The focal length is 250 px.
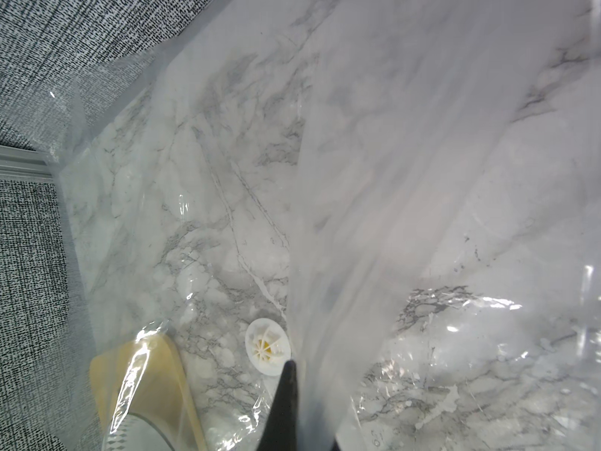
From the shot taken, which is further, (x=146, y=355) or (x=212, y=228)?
(x=146, y=355)

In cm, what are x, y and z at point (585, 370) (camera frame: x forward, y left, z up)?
(15.5, -17.1, -8.2)

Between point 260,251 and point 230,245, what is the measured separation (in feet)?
0.123

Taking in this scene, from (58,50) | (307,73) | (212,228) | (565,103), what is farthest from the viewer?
(58,50)

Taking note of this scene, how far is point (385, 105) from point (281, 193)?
0.349 ft

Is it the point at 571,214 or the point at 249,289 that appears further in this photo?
the point at 249,289

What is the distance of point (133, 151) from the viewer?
319 millimetres

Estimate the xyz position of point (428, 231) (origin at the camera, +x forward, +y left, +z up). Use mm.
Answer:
(188, -94, -4)

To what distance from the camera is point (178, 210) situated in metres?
0.290

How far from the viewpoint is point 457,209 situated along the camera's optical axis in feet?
0.579

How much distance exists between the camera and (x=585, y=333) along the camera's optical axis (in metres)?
0.154

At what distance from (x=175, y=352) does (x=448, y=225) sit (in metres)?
0.326

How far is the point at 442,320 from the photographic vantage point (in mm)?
184

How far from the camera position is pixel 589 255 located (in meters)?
0.151

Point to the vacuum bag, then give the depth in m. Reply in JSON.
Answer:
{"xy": [432, 196], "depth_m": 0.187}

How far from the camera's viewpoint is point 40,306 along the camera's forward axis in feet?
1.372

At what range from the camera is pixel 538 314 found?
0.532ft

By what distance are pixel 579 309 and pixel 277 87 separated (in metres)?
0.258
